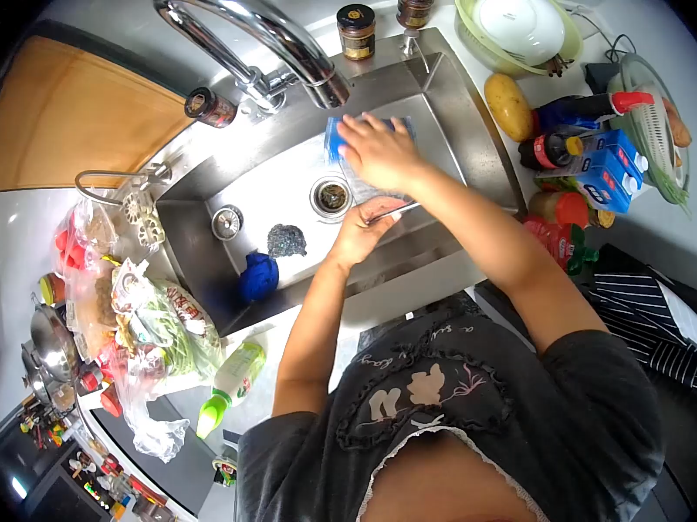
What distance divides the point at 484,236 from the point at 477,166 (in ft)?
1.11

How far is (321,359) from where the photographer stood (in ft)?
1.14

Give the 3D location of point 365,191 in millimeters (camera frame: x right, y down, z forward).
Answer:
(24, -99, 373)

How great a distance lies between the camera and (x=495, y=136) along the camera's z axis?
41.6cm

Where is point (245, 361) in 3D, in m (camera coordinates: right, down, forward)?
(-0.205, 0.196, 0.472)

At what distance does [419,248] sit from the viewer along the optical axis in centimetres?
57.3

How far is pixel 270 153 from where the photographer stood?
1.857 ft

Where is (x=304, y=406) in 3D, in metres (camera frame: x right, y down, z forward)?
(-0.058, 0.185, 0.304)

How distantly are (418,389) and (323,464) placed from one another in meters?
0.14

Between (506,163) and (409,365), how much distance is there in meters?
0.41

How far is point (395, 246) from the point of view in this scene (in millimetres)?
609

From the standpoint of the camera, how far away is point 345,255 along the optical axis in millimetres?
375

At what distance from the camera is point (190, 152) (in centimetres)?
46.4

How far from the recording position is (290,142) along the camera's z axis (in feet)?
1.90

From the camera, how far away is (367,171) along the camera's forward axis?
321 mm
